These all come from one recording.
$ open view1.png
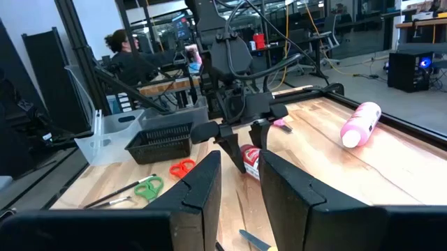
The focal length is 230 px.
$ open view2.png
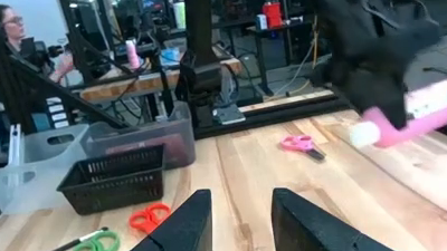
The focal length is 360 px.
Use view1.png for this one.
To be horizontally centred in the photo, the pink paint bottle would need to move left.
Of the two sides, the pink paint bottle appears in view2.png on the right.
